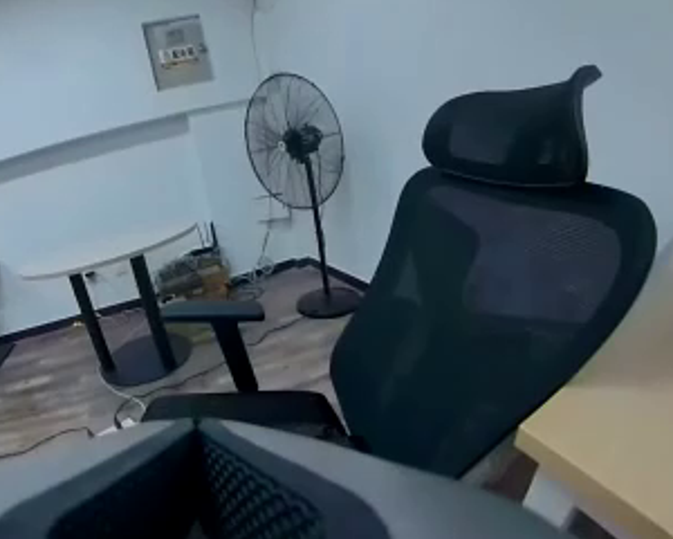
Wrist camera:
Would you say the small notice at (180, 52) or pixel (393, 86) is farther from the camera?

The small notice at (180, 52)

